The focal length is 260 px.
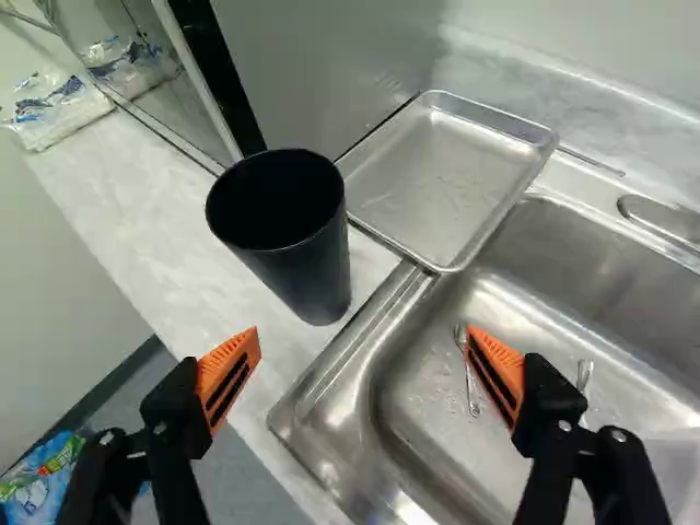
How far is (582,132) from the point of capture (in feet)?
1.218

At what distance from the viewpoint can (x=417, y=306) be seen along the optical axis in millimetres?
282

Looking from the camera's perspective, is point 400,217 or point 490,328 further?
point 490,328

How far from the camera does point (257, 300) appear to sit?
0.965 ft

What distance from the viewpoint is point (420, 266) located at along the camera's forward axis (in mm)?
302

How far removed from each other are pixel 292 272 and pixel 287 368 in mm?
136

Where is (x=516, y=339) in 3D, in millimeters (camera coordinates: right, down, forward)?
(275, 113, 454)

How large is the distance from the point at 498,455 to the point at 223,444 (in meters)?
0.876

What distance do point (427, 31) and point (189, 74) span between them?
326 millimetres

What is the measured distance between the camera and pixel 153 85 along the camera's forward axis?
10.36 inches

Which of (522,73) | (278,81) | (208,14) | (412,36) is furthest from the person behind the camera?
(522,73)

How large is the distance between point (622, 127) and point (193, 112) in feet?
1.742

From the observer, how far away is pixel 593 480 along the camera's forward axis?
10.0cm

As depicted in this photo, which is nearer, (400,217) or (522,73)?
(400,217)

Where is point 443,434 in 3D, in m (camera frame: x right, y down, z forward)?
(0.131, 0.253, 0.407)

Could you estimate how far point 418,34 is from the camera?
0.336 metres

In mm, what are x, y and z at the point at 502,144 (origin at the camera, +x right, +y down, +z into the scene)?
(216, -200, 390)

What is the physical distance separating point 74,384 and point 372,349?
3.967ft

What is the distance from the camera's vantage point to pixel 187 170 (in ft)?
1.286

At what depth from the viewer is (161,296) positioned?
304 mm

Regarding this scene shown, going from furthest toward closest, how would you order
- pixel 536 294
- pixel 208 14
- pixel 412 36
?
1. pixel 536 294
2. pixel 412 36
3. pixel 208 14

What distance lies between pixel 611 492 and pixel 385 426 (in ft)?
1.154

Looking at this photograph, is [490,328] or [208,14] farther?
[490,328]
